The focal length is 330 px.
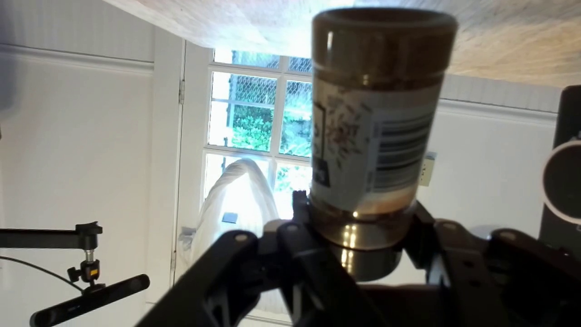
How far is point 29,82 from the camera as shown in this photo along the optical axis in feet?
4.98

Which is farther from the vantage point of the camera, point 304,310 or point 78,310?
point 78,310

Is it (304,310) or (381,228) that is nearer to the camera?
(304,310)

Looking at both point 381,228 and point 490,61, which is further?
point 490,61

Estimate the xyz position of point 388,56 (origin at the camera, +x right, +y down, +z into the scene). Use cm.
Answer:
(2.5, -2.9, 8.7)

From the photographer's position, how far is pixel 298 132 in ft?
5.12

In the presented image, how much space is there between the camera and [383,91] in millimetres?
93

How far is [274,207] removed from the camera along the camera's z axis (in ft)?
4.97

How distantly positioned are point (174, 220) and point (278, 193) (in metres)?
0.55

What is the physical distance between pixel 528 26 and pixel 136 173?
1.72m

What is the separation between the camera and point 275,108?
153.3cm

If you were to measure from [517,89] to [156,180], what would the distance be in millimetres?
1604

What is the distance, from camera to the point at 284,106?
1.53 m

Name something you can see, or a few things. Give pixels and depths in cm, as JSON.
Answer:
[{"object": "bottle", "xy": [376, 136], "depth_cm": 10.0}, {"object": "table", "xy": [522, 54], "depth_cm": 22.4}]

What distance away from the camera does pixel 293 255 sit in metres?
0.10

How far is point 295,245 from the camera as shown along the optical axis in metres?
0.11

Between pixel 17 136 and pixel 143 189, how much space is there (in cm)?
63.3

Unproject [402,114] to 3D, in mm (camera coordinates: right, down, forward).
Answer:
(32, -15, 97)
